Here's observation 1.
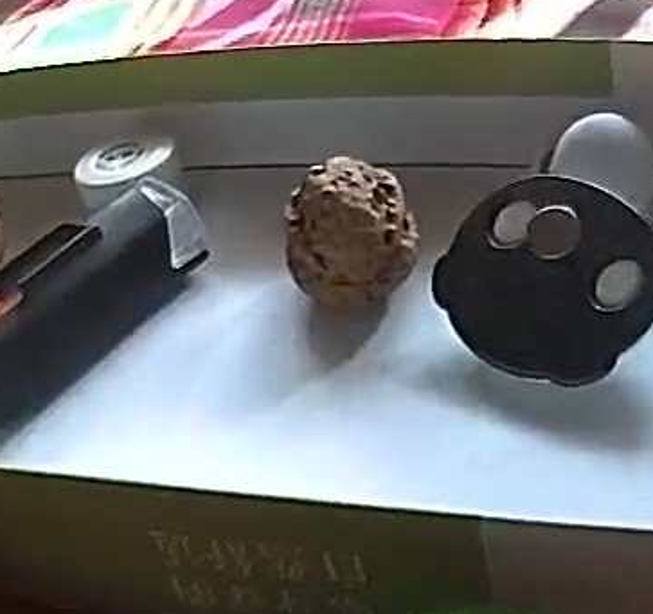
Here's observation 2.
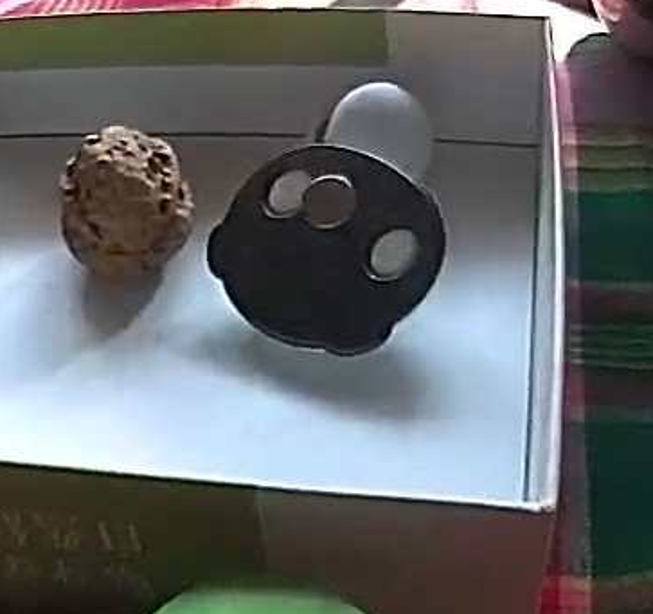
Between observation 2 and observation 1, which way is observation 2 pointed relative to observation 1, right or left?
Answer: right
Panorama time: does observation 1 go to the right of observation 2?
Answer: no
